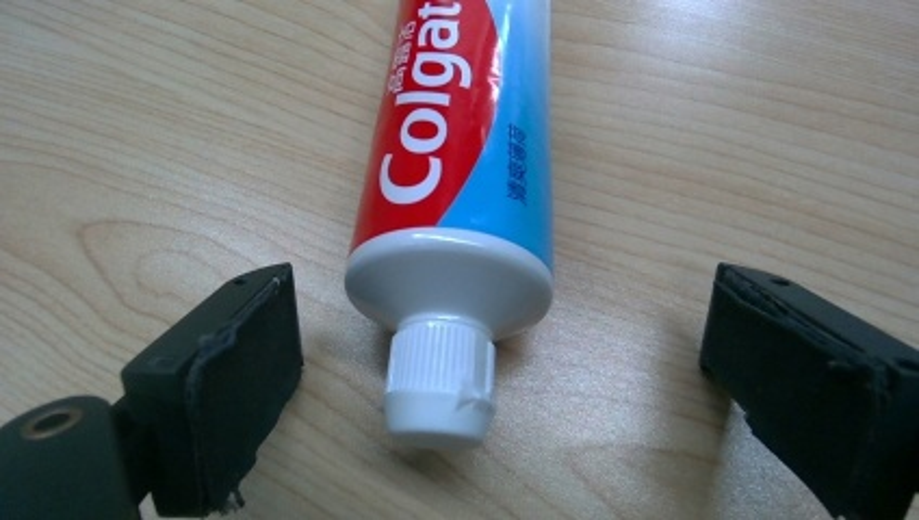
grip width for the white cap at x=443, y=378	17 mm
